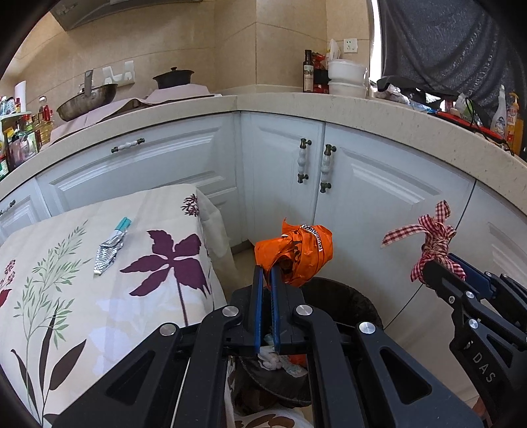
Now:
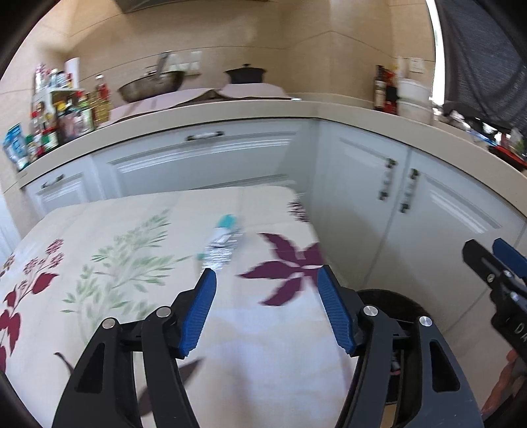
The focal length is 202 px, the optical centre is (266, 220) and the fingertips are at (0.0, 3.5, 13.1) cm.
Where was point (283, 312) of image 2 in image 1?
[146, 301]
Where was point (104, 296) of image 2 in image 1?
[37, 299]
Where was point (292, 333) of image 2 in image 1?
[148, 320]
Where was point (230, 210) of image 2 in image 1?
[133, 212]
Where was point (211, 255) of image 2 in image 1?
[102, 255]
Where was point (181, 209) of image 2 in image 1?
[98, 218]
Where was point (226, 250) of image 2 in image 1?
[113, 249]
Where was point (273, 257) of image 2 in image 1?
[151, 251]
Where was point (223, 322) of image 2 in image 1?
[102, 311]
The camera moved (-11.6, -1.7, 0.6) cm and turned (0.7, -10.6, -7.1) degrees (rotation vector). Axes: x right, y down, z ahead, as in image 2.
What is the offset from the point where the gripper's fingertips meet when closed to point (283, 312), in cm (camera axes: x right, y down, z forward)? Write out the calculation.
In image 1: (146, 301)
Lens distortion: too large to triangulate
Depth by eye ≈ 18.0 cm
Right of the camera ≈ 1.7 cm
Down from the camera ≈ 8.8 cm
From the fingertips = (right, down, depth) − fingertips = (1.7, 8.8, 18.0) − (0.0, 3.5, 13.1) = (1.7, 5.3, 4.9) cm
Between the fingers? no
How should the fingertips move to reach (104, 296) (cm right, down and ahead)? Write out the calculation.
In image 1: (37, 299)
Lens distortion: too large to triangulate
Depth by eye ≈ 17.5 cm
Right of the camera ≈ -19.8 cm
Down from the camera ≈ 9.2 cm
From the fingertips = (right, down, depth) − fingertips = (-19.8, 9.2, 17.5) − (0.0, 3.5, 13.1) = (-19.8, 5.7, 4.4) cm
Between the fingers? no
